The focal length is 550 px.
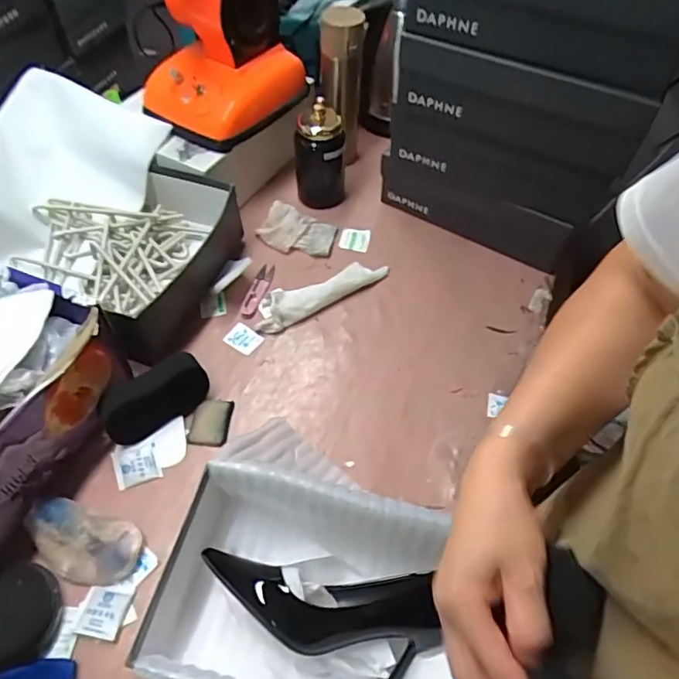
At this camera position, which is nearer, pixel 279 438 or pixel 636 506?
pixel 636 506

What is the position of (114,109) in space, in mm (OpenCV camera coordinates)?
(-330, -337, 807)

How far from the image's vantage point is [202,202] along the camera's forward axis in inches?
32.56

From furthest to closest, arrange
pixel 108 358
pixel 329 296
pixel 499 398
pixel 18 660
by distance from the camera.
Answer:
pixel 329 296
pixel 499 398
pixel 108 358
pixel 18 660

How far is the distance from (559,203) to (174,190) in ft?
1.771

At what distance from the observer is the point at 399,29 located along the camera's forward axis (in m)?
0.939

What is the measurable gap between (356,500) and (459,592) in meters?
0.204

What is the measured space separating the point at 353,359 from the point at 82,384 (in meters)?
0.324

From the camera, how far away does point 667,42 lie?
532mm

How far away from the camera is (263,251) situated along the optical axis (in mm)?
822

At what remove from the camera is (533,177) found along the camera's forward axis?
69.1 cm

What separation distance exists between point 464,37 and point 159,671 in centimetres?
69.3

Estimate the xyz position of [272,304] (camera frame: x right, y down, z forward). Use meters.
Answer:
(-0.090, -0.047, 0.740)

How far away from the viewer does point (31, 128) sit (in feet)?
2.724

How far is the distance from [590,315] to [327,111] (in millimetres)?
552

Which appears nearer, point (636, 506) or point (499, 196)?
point (636, 506)

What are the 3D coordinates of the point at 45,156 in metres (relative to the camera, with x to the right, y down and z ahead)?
(-0.438, -0.272, 0.820)

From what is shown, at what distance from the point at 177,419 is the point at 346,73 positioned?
572 mm

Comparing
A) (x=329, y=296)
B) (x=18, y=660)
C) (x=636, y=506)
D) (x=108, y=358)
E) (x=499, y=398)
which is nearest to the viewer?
(x=636, y=506)

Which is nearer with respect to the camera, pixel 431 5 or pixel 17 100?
pixel 431 5

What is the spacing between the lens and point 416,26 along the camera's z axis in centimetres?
64.4

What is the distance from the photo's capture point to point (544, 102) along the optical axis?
615mm

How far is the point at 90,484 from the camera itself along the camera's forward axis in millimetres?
621
